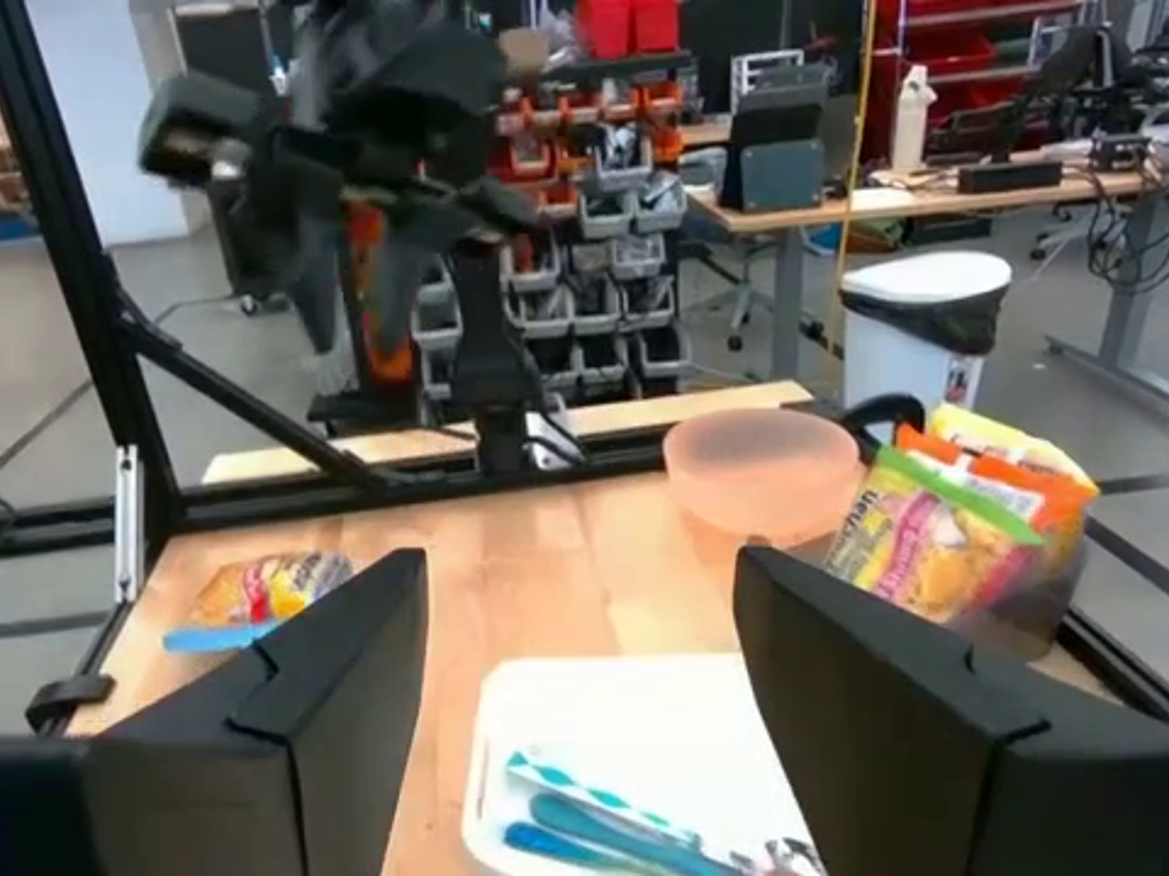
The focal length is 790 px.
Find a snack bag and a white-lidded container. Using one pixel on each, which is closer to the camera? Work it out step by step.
Snack bag: pixel (259, 592), depth ~ 62.4 cm
White-lidded container: pixel (924, 300), depth ~ 204.5 cm
Depths: 62.4 < 204.5
Answer: snack bag
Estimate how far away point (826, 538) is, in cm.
60.2
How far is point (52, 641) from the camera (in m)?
2.048
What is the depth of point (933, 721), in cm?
6.4
